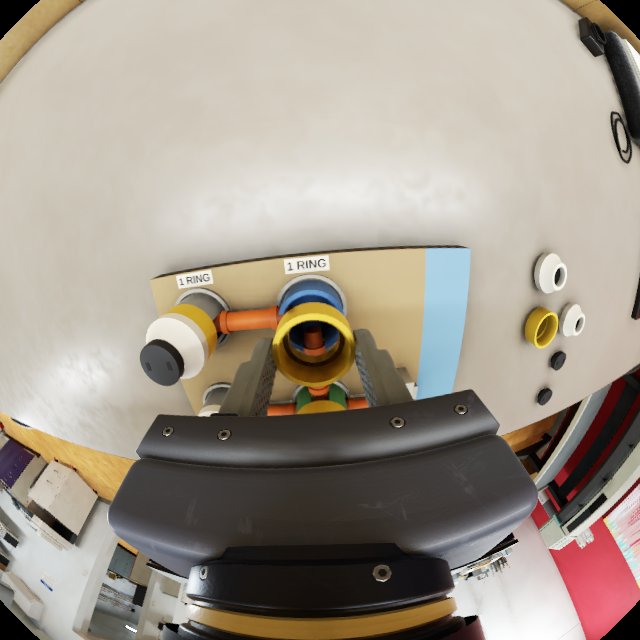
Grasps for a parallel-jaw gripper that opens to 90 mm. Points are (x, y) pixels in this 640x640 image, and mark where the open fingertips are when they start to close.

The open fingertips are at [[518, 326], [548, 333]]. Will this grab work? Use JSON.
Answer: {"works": true}

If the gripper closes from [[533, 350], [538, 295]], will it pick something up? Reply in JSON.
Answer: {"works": true}

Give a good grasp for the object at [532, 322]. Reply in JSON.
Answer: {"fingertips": [[524, 347], [548, 300]]}

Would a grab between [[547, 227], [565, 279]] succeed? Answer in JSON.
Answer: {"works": false, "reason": "slips"}

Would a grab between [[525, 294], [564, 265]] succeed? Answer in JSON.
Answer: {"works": true}

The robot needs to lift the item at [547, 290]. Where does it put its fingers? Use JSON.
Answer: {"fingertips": [[538, 298], [550, 243]]}

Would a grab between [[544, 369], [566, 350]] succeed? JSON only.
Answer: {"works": true}

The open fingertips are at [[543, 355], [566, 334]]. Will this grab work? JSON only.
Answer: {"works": false, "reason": "misses"}

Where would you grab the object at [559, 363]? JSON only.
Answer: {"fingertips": [[546, 372], [563, 343]]}

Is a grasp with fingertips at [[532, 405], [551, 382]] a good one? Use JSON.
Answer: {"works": true}

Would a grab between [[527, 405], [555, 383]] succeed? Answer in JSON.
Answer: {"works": true}

